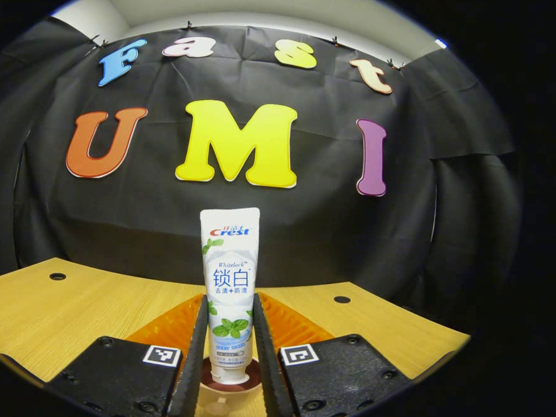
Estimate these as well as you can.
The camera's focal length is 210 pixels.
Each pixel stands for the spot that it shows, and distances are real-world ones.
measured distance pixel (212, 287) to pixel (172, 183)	18.0 inches
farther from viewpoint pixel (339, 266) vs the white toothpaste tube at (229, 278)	Pixel (339, 266)
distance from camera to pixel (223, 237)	4.3 inches
